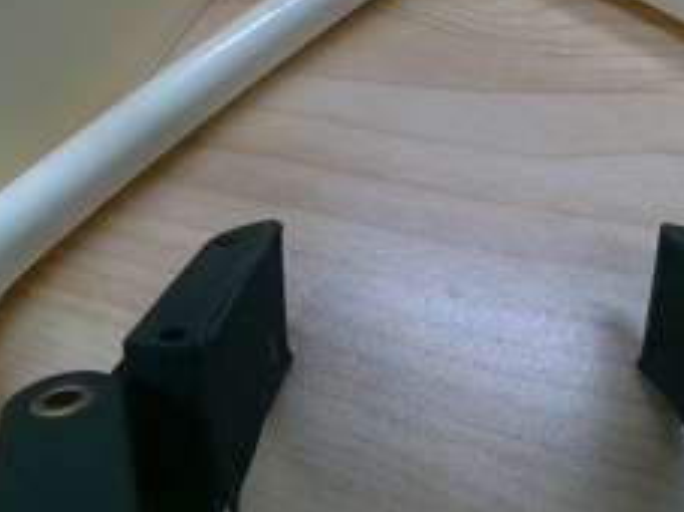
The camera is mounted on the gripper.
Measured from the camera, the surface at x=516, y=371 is 4.1 inches away.
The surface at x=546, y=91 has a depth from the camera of 5.1 inches.
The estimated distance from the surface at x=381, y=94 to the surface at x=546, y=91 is 1.4 inches.
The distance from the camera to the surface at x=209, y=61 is 5.0 inches.
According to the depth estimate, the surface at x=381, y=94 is 5.3 inches from the camera.
